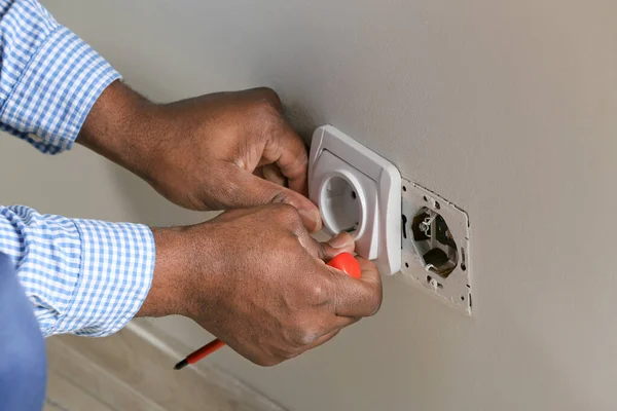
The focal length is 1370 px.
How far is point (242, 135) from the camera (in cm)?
98.2
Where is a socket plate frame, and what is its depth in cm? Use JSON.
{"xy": [413, 260], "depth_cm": 96.3}
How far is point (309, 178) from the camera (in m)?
1.011
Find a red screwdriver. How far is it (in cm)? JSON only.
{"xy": [334, 263], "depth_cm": 93.5}
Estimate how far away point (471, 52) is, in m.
0.832
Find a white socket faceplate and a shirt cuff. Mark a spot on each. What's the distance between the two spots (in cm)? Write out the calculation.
White socket faceplate: at (357, 195), depth ≈ 96.1 cm
Shirt cuff: at (109, 277), depth ≈ 88.8 cm
Gap in the image plane ≈ 17.1 cm
Depth gap = 96.1 - 88.8 = 7.3 cm
Total distance = √(gap in the image plane² + depth gap²) = √(17.1² + 7.3²) = 18.6 cm
